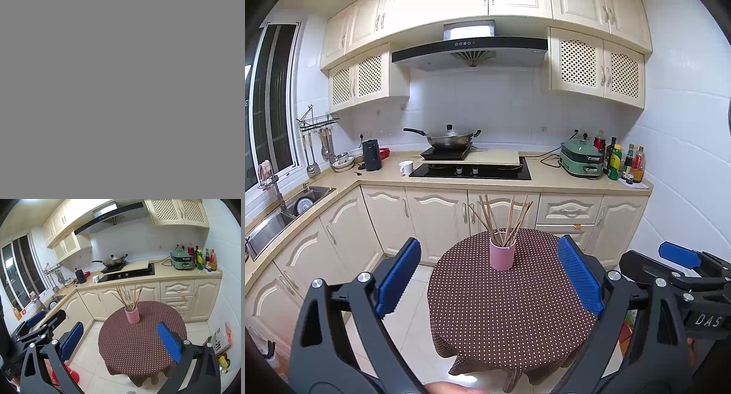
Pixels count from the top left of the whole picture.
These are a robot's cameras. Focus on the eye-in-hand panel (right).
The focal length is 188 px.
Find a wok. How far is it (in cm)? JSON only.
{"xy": [450, 138], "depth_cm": 109.9}
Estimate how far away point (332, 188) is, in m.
0.94
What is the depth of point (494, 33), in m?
0.81
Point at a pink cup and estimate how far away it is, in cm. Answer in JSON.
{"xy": [502, 253], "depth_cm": 53.4}
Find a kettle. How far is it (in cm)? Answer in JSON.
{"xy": [372, 155], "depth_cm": 115.0}
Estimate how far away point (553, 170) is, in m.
1.18
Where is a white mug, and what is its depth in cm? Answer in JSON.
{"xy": [406, 167], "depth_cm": 109.1}
